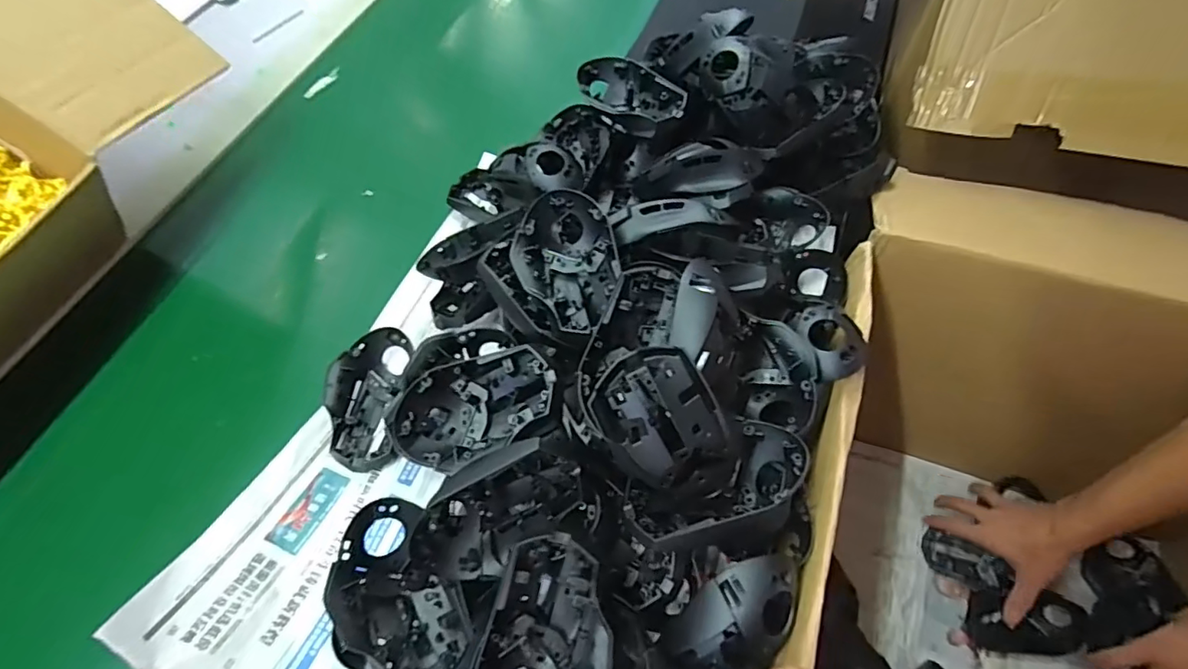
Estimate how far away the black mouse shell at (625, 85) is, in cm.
52.9
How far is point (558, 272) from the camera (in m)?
0.378
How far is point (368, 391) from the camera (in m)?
0.434
